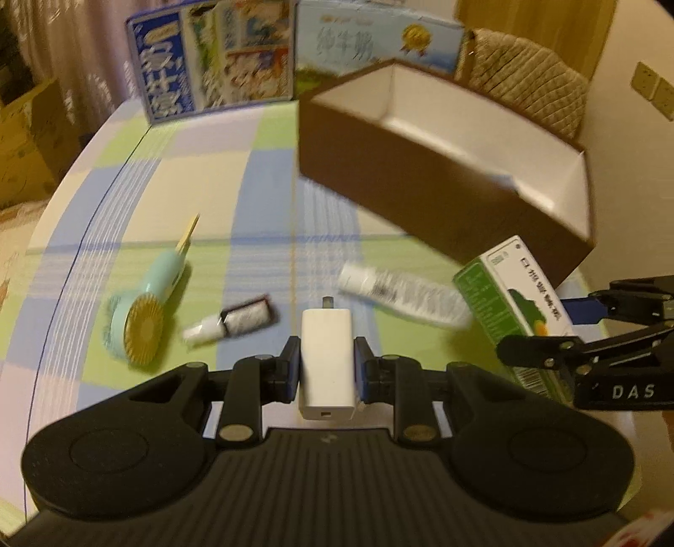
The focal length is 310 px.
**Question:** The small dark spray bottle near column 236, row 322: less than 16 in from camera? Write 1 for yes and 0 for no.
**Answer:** 1

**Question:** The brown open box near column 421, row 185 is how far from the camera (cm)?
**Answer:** The brown open box near column 421, row 185 sits about 29.4 cm away.

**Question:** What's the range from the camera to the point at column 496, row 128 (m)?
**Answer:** About 0.403 m.

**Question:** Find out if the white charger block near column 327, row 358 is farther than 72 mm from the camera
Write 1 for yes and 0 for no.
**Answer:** 1

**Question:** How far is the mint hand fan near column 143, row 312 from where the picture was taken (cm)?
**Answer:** 22.5 cm or so.

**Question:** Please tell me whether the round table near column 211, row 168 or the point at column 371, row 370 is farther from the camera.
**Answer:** The round table near column 211, row 168, I'd say.

